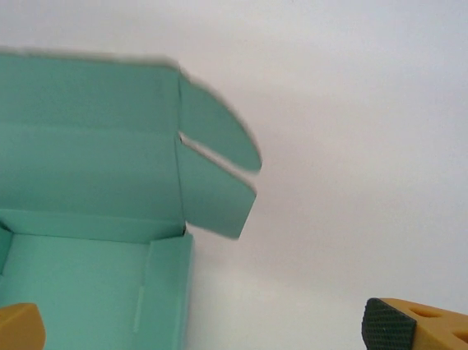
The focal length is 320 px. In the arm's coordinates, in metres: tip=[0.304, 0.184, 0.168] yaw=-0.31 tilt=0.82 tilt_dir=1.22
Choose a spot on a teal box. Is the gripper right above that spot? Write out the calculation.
Teal box: at (67, 145)
Going straight down, the gripper lands at: (201, 319)
Gap right in the picture ~ -0.057 m
Gap up in the picture ~ 0.067 m
Picture right, in the arm's axes = (cos(yaw), sin(yaw)) = (cos(-0.31), sin(-0.31)) = (0.952, -0.305)
Picture up, in the arm's axes = (-sin(yaw), cos(yaw)) = (0.305, 0.952)
Move = gap right * picture right + gap up * picture up = -0.057 * (0.952, -0.305) + 0.067 * (0.305, 0.952) = (-0.034, 0.081) m
Target = tip + move = (0.304, 0.184) + (-0.034, 0.081) = (0.270, 0.265) m
Length of the move = sqrt((-0.034)**2 + 0.081**2) = 0.088 m
Lined up (within 0.02 m)? 0.088 >= 0.02, so no
